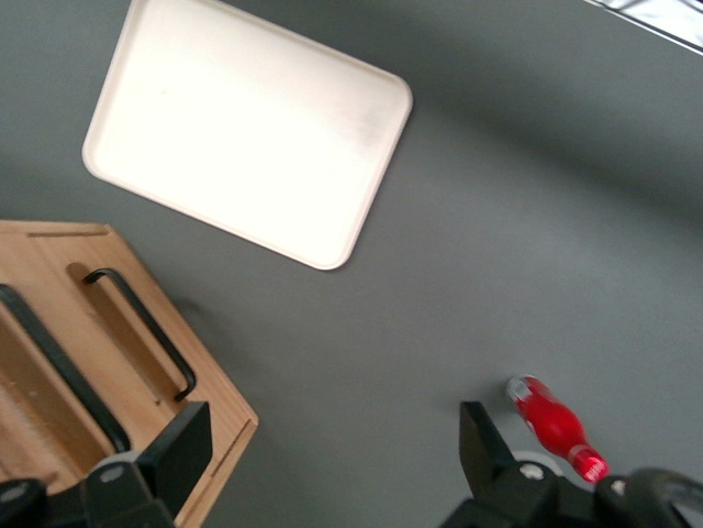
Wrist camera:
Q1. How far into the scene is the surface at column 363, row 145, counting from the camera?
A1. about 21.9 in

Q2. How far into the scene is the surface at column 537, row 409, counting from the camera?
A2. about 19.5 in

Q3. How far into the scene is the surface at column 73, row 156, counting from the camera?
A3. about 22.2 in

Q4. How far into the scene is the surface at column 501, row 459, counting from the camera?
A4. about 4.1 in

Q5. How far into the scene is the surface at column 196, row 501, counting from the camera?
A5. about 15.0 in

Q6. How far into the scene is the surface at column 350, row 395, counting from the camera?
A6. about 23.3 in

